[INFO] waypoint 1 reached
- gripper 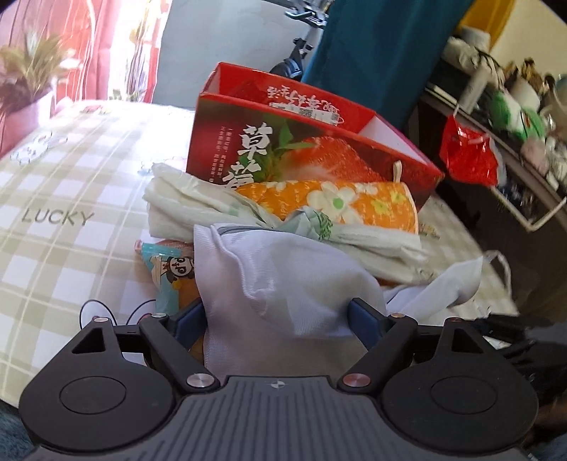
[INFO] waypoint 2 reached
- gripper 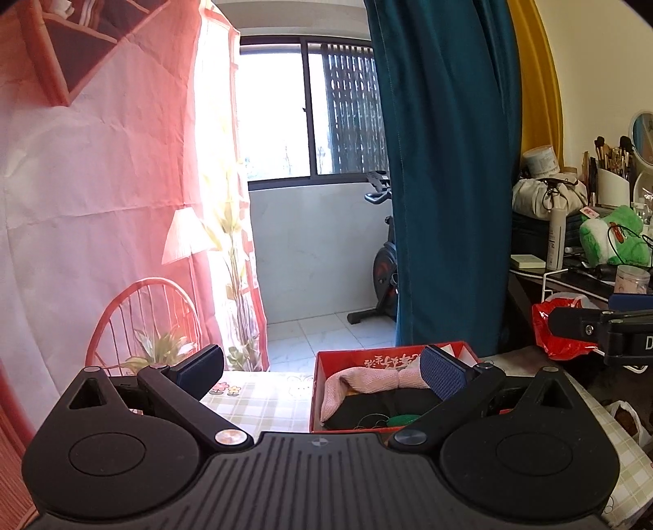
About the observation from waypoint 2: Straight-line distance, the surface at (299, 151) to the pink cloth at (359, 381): 203.5 cm.
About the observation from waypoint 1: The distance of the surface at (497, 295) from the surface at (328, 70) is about 59.8 cm.
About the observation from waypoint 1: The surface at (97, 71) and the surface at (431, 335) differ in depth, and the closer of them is the surface at (431, 335).
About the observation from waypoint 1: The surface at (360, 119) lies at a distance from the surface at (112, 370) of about 51.7 cm.
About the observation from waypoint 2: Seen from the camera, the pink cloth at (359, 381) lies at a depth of 50.1 cm.
